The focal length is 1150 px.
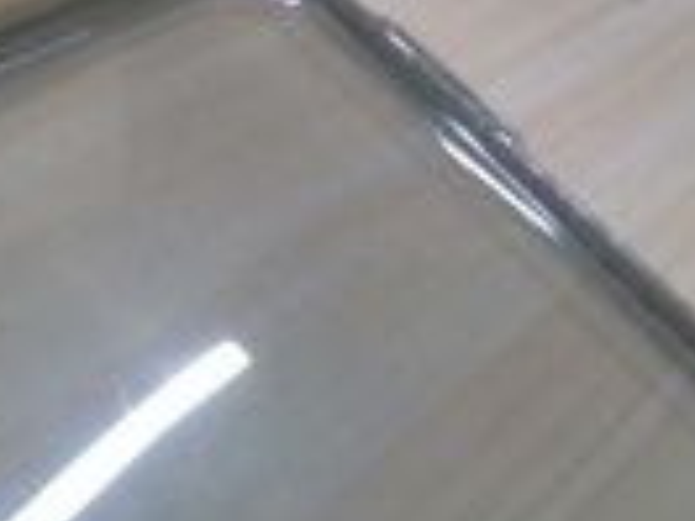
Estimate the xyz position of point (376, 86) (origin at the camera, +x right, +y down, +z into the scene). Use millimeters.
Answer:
(5, -35, 233)

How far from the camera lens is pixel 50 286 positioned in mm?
183

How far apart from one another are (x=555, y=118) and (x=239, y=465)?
11.0cm

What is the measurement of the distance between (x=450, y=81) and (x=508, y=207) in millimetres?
29

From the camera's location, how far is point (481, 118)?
0.23m

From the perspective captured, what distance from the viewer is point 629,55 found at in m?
0.27

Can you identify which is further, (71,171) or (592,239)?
(592,239)

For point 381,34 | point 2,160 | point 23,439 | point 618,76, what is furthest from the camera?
point 618,76

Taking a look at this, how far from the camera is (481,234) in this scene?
0.22 metres

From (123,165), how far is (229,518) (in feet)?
0.22

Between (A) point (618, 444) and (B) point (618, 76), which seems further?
(B) point (618, 76)

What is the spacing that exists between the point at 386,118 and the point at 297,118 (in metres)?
0.02

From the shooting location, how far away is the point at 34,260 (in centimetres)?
18.5

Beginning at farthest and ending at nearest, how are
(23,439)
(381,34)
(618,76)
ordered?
(618,76), (381,34), (23,439)

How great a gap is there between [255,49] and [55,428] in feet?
0.30

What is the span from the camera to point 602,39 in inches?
10.45

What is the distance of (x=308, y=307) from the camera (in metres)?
0.20

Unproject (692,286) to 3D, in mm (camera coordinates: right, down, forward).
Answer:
(66, 5, 230)

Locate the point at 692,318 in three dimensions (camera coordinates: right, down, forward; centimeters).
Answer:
(6.2, 1.1, 21.7)

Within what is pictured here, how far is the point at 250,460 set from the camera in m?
0.18

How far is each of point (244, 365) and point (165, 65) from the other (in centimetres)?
6.6

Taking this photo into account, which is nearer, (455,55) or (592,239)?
(592,239)

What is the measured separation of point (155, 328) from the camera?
185mm
